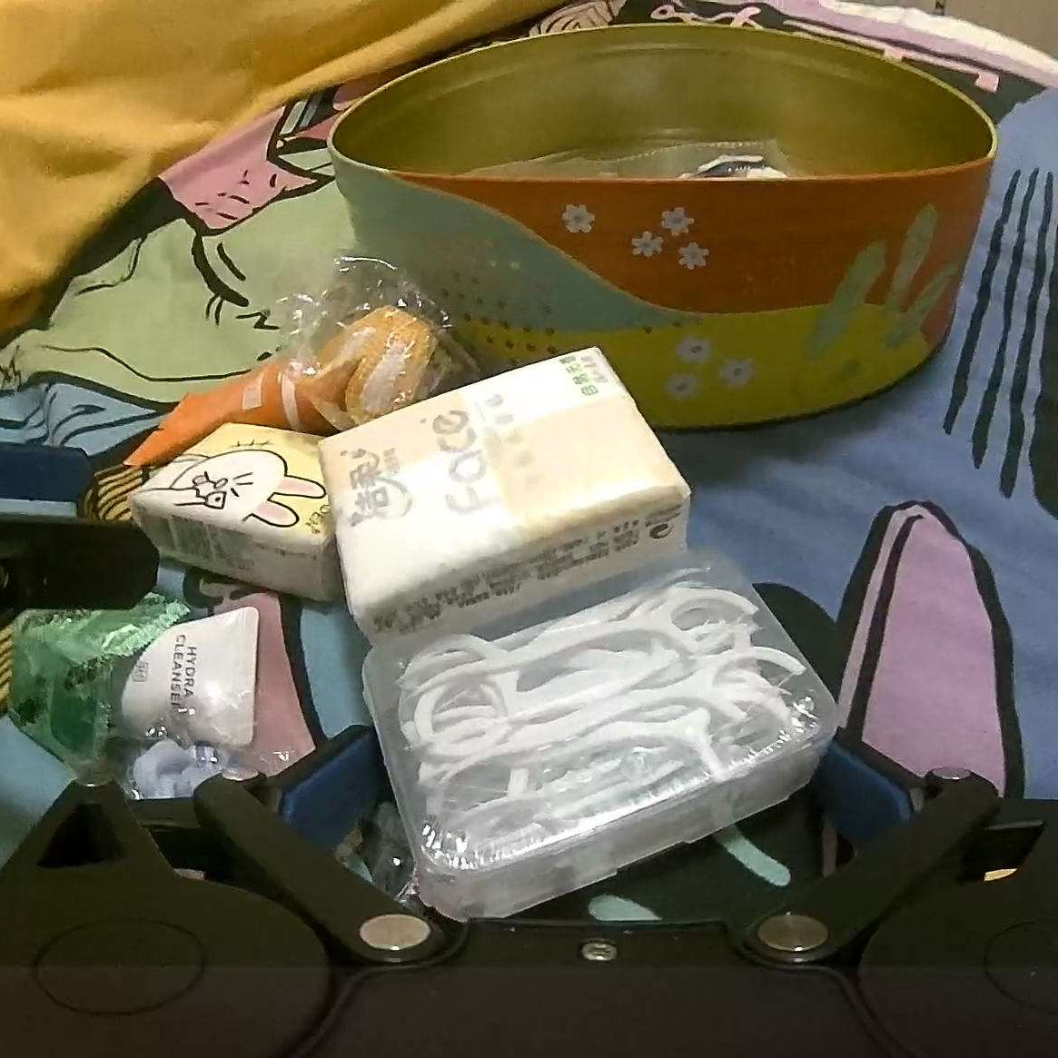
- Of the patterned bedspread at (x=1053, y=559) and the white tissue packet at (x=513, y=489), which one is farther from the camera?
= patterned bedspread
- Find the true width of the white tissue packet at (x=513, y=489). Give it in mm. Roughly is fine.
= 71
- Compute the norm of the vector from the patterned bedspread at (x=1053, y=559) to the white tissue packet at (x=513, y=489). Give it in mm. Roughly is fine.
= 159
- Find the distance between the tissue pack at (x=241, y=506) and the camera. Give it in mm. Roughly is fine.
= 166
